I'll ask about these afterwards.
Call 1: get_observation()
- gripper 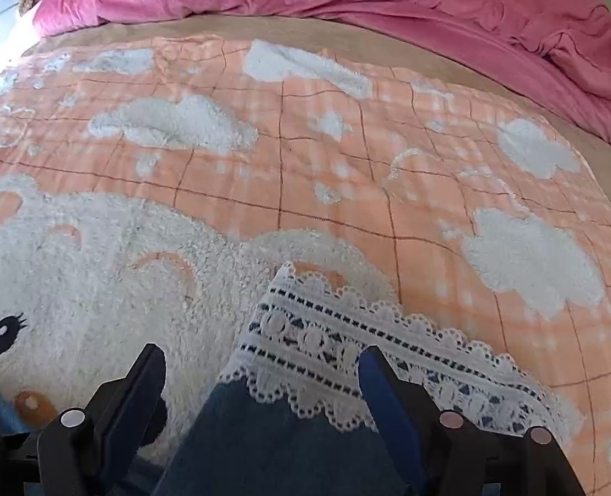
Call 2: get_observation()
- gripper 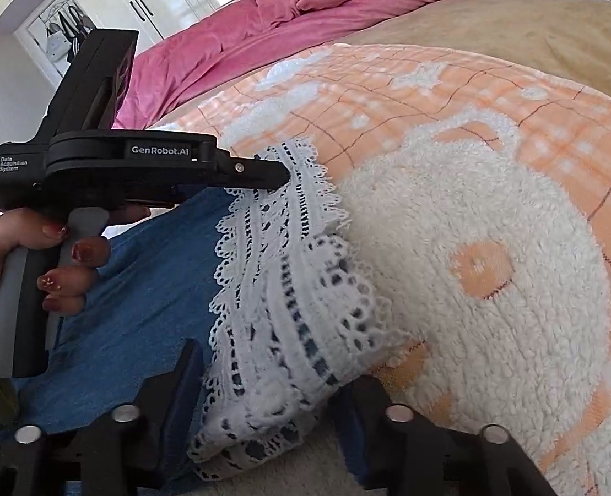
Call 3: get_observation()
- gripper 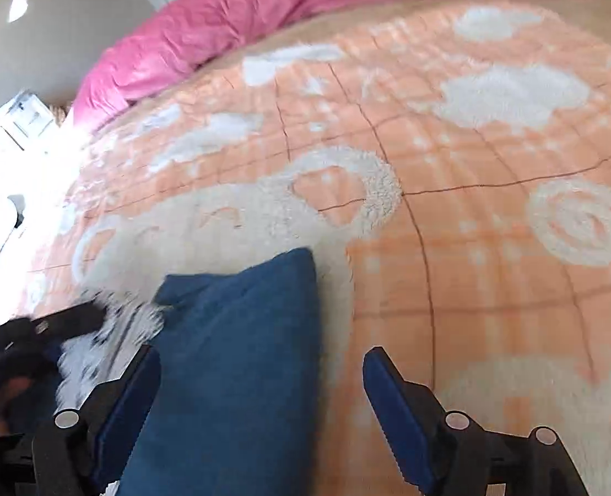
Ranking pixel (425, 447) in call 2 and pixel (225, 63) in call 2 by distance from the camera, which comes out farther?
When pixel (425, 447) in call 2 and pixel (225, 63) in call 2 are compared by camera distance, the farther is pixel (225, 63) in call 2.

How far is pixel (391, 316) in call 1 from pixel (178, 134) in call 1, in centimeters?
Pixel (391, 316) in call 1 and pixel (178, 134) in call 1 are 22.3 cm apart.

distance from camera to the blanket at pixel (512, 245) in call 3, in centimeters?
The range from the camera to the blanket at pixel (512, 245) in call 3 is 15.0 cm.

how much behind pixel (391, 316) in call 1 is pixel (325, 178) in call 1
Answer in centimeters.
The depth offset of pixel (325, 178) in call 1 relative to pixel (391, 316) in call 1 is 7.2 cm.

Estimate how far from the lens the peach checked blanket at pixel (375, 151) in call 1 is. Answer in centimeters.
The camera is separated from the peach checked blanket at pixel (375, 151) in call 1 by 25.8 cm.

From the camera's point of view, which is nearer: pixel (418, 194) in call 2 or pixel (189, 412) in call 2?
Of pixel (189, 412) in call 2 and pixel (418, 194) in call 2, the one nearer the lens is pixel (189, 412) in call 2.

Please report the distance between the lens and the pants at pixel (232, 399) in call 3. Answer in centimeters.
The pants at pixel (232, 399) in call 3 has a depth from the camera of 13.6 cm.

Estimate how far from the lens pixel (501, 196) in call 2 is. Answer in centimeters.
Along the camera's viewing axis, pixel (501, 196) in call 2 is 13.3 cm out.

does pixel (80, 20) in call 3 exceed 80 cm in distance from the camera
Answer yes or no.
yes

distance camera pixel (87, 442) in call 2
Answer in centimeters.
As far as I can tell, pixel (87, 442) in call 2 is 5.5 cm from the camera.

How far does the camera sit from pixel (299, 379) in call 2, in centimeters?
From the lens, pixel (299, 379) in call 2 is about 8.3 cm away.

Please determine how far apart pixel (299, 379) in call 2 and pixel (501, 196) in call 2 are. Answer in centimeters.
The estimated distance from pixel (501, 196) in call 2 to pixel (299, 379) in call 2 is 11.8 cm.

